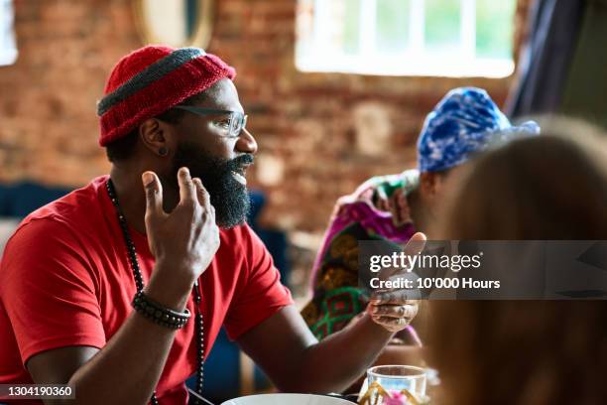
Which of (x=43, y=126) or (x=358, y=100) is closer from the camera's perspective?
(x=358, y=100)

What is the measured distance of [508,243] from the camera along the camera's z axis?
0.77 m

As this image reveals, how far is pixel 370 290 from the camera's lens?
1.93 m

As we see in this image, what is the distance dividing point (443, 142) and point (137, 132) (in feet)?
3.16

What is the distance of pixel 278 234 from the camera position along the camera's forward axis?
12.5 feet

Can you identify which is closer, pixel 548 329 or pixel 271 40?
pixel 548 329

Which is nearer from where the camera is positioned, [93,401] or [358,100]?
[93,401]

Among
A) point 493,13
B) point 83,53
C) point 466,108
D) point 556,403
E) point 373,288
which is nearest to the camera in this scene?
point 556,403

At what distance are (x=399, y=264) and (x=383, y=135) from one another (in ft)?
10.0

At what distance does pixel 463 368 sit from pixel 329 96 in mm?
4047

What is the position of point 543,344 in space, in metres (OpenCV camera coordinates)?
(0.20, 0.12, 0.75)

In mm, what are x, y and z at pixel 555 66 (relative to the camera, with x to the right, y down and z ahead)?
(985, -532, 3498)

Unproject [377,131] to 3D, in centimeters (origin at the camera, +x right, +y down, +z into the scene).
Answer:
(39, -37, 470)

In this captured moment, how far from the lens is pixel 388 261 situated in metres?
1.72

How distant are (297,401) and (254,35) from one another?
3.62 meters

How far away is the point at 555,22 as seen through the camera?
3.51 metres

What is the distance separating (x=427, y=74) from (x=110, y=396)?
334 cm

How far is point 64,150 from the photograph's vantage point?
18.9ft

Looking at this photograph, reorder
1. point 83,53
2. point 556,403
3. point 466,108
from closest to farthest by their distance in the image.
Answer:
point 556,403 → point 466,108 → point 83,53

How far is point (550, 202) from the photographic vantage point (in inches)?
29.4

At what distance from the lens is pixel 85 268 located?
1620mm

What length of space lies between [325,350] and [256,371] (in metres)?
2.11

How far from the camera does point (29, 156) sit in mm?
5984
